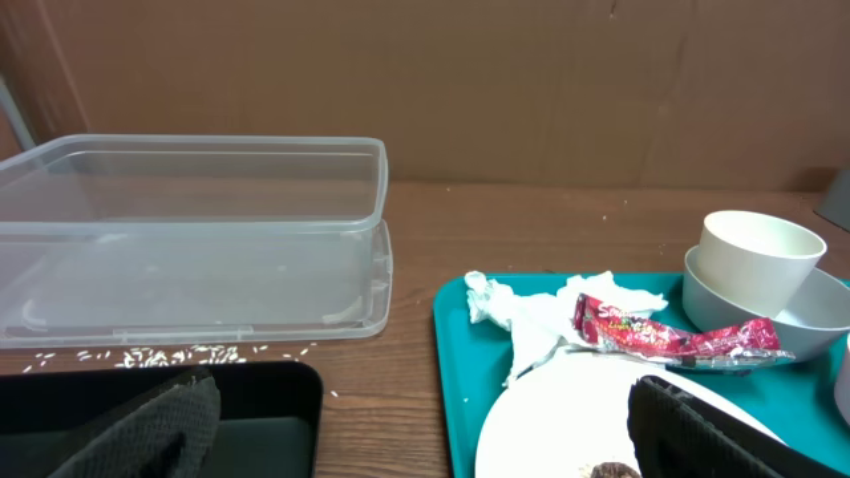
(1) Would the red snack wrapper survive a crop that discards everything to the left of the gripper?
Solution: yes
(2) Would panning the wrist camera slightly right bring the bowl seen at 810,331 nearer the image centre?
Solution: yes
